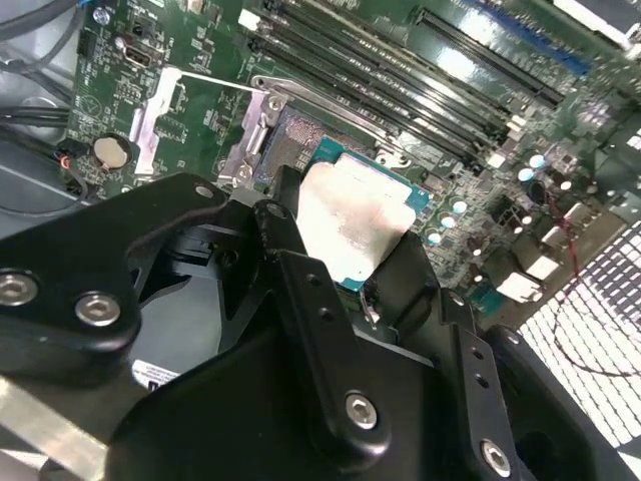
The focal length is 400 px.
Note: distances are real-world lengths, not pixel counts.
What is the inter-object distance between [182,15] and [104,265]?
186 millimetres

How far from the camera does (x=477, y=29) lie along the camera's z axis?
0.657 feet

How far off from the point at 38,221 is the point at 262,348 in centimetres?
22.1

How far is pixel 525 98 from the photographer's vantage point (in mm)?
216

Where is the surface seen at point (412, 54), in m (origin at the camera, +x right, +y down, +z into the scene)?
(0.049, -0.097, 0.208)

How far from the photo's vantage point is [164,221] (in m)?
0.087

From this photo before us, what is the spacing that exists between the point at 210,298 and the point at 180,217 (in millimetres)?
168

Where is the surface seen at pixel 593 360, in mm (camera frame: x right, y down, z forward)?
(139, 62, 199)

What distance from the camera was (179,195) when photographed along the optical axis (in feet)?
0.319

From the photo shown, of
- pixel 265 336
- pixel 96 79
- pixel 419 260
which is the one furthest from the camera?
pixel 96 79

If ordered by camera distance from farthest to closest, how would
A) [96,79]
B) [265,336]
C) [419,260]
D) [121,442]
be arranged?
1. [96,79]
2. [419,260]
3. [265,336]
4. [121,442]

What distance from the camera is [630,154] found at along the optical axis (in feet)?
0.685

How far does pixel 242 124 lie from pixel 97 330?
0.180 metres

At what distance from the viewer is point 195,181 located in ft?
0.347

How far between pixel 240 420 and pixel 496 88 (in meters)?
0.219

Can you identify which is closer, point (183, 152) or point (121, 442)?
point (121, 442)

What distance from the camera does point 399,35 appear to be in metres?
0.204

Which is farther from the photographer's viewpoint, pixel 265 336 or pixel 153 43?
pixel 153 43

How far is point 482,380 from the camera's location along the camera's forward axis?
0.282 feet

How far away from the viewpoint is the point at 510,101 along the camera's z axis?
0.714 ft

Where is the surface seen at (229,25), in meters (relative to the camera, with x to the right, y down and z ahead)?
(-0.047, -0.112, 0.207)

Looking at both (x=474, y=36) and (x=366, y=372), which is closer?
(x=366, y=372)

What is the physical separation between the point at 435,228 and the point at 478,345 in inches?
6.86
